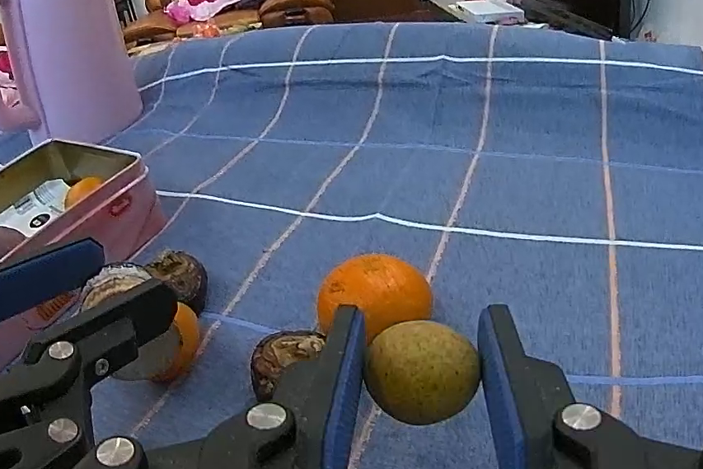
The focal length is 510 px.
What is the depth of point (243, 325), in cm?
21.7
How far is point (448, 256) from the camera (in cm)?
25.3
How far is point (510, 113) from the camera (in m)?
0.368
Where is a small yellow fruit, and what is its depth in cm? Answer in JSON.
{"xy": [422, 374], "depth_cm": 10.6}
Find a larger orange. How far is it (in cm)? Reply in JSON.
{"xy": [381, 284], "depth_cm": 19.1}
